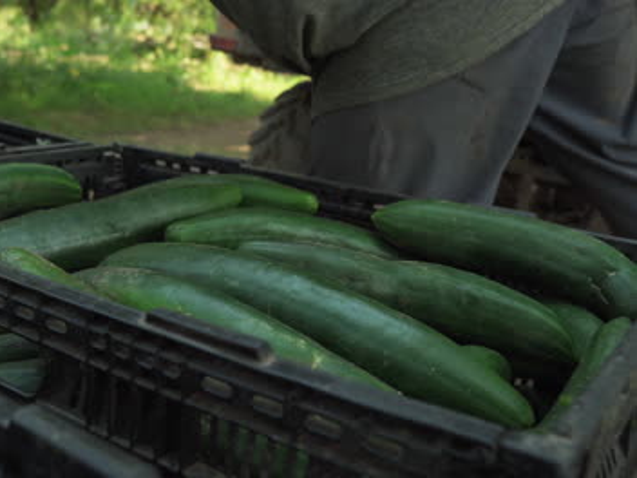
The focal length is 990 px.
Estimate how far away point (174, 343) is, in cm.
40.8
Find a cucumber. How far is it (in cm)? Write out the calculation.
Position in the image: (346, 328)
Opposite edges: (118, 252), (531, 411)
Size in the image = sqrt((531 - 118)^2 + (411 - 252)^2) = 443 px
True size: about 22.0 cm
Depth = focal length * true size / size in the image = 990 * 22.0 / 443 = 49.2 cm
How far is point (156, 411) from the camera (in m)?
0.417
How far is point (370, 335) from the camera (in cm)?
48.8
